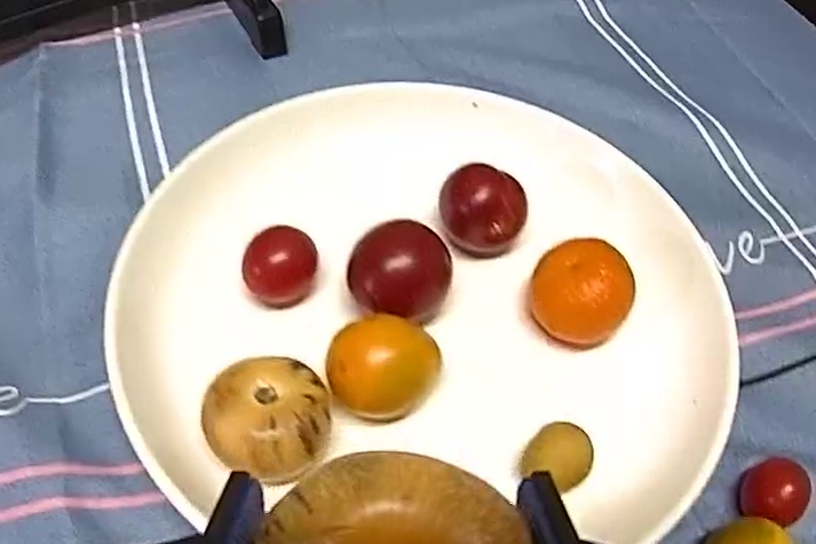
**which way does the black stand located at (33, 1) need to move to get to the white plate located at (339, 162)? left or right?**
right

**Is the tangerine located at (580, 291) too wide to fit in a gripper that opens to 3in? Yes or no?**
no

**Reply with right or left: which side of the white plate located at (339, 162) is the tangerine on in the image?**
right

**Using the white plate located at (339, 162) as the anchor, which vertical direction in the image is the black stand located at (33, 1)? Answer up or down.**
up

